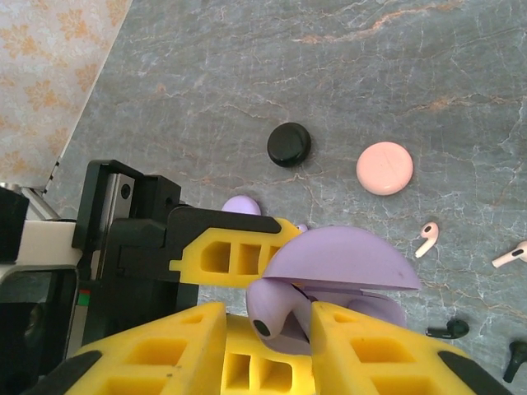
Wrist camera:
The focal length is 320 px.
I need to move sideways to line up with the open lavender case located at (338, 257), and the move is 0.019 metres to the right.
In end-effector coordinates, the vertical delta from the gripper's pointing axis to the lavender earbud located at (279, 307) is 0.005 metres up.
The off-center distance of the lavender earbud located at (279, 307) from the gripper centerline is 0.003 metres to the right.
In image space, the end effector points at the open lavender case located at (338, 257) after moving up.
